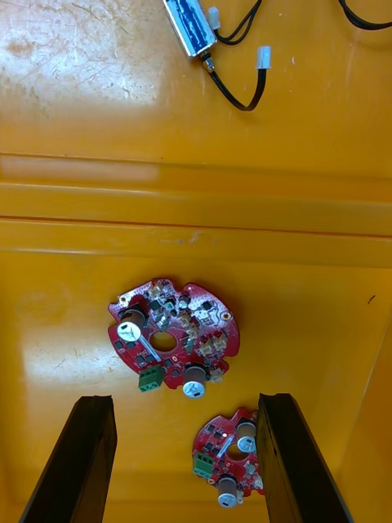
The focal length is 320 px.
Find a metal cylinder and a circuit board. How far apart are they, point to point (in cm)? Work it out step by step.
Metal cylinder: at (193, 380), depth ≈ 22.0 cm
Circuit board: at (202, 328), depth ≈ 21.6 cm
Difference in the image plane ≈ 3.7 cm
Depth difference = 22.0 − 21.6 = 0.4 cm
Total distance = √(difference in the image plane² + depth difference²) = √(3.7² + 0.4²) = 3.7 cm
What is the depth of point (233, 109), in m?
0.18
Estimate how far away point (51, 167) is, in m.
0.17
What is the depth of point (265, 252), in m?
0.14
